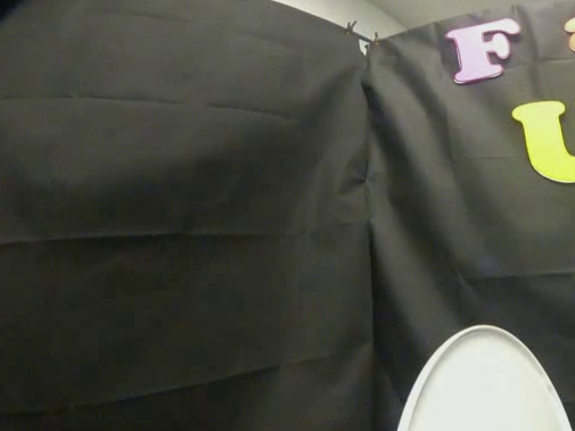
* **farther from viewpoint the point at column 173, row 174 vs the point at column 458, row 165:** the point at column 458, row 165
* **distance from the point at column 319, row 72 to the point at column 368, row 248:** 68.6 centimeters
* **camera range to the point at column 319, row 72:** 116.8 centimeters
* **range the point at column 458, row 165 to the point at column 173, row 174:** 75.3 centimeters
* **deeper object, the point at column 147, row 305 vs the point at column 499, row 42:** the point at column 499, row 42
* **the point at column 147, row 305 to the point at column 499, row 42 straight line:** 131.1 centimeters
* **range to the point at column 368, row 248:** 105.5 centimeters
